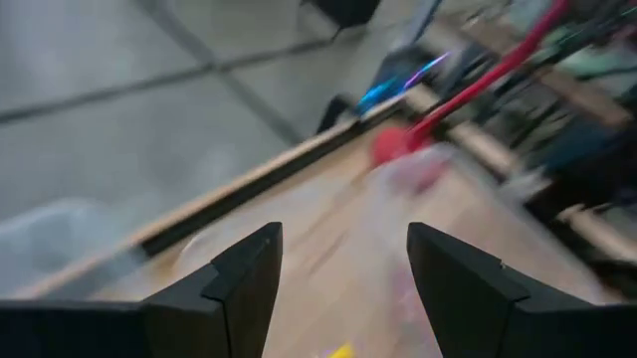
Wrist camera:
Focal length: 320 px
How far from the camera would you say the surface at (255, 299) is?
Approx. 74 millimeters
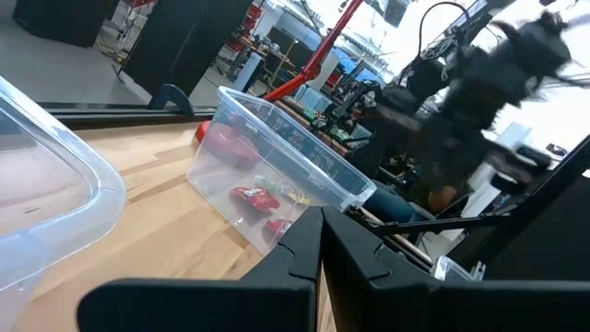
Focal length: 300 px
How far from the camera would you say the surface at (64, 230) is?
Approx. 102 millimeters
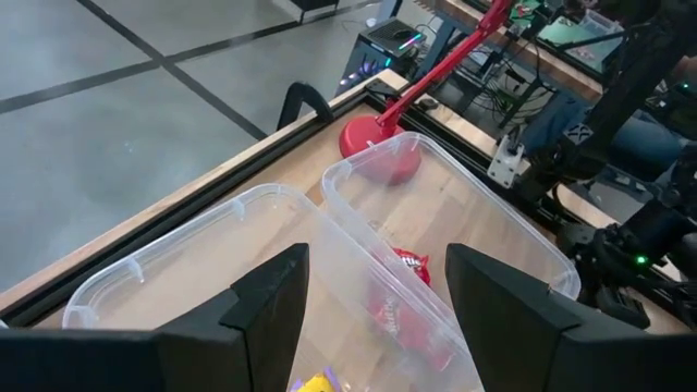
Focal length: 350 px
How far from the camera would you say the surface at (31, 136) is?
Approx. 1366 millimeters
